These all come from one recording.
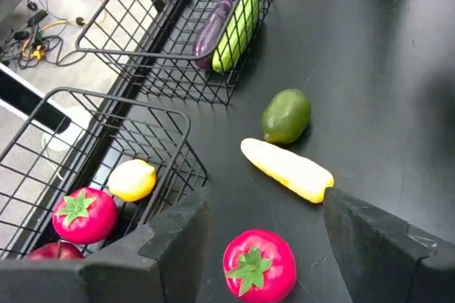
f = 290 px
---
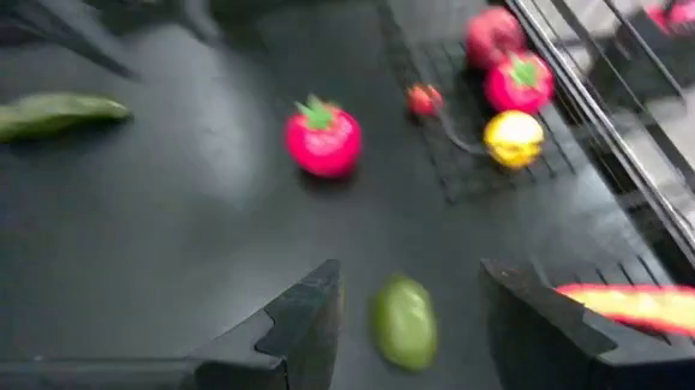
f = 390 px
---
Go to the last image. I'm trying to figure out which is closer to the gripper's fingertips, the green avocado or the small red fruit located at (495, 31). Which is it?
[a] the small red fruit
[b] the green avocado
[b] the green avocado
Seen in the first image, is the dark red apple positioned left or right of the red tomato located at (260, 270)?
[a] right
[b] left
[b] left
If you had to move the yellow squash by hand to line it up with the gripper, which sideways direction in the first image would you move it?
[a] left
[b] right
[a] left
